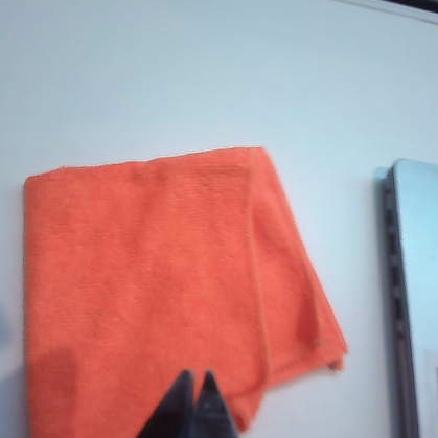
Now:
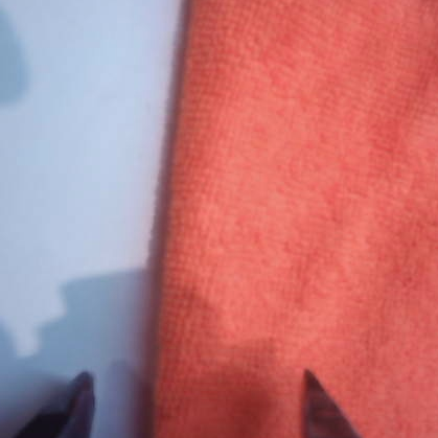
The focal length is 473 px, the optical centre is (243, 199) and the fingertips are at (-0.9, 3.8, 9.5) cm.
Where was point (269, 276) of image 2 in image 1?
[77, 327]
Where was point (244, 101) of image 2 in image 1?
[50, 253]
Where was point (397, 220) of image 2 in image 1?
[148, 283]
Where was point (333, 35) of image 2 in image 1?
[91, 212]
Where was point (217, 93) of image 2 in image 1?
[35, 254]
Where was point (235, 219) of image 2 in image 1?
[54, 305]
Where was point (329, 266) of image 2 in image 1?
[111, 315]
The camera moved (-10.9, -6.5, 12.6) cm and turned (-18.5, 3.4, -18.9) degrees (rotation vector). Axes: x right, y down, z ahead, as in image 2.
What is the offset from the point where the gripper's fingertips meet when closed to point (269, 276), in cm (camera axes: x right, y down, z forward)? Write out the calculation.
In image 1: (77, 327)
Lens distortion: small
With the camera's turn undone = (77, 327) rotated by (18.5, -3.4, 18.9) degrees = (40, 110)
Disparity in x = 40 - 269 = -229 px
Pixels from centre = 40 - 243 = -203 px
Depth = (focal length × move right - pixels from centre × move ahead) / disparity = (473 × (-10.9) - (-203) × 12.6) / (-229) = (-5155.7 - (-2557.8)) / (-229) = -2597.9 / (-229) = 11.3 cm
Right of the camera = (x - centre x) × depth / focal length = (269 - 243) × 11.3 / 473 = 0.6 cm
Down from the camera = (y - centre y) × depth / focal length = (276 - 199) × 11.3 / 473 = 1.8 cm
From the fingertips = (right, down, depth) - fingertips = (0.6, 1.8, 11.3) - (-0.9, 3.8, 9.5) = (1.5, -2.0, 1.8) cm
Between the fingers? no
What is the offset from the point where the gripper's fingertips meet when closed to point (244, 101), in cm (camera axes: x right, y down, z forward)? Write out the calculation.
In image 1: (50, 253)
Lens distortion: small
With the camera's turn undone = (50, 253) rotated by (18.5, -3.4, 18.9) degrees = (27, 25)
Disparity in x = 27 - 244 = -217 px
Pixels from centre = 27 - 243 = -216 px
Depth = (focal length × move right - pixels from centre × move ahead) / disparity = (473 × (-10.9) - (-216) × 12.6) / (-217) = (-5155.7 - (-2721.6)) / (-217) = -2434.1 / (-217) = 11.2 cm
Right of the camera = (x - centre x) × depth / focal length = (244 - 243) × 11.2 / 473 = 0.0 cm
Down from the camera = (y - centre y) × depth / focal length = (101 - 199) × 11.2 / 473 = -2.3 cm
From the fingertips = (right, down, depth) - fingertips = (0.0, -2.3, 11.2) - (-0.9, 3.8, 9.5) = (0.9, -6.1, 1.7) cm
Between the fingers? no
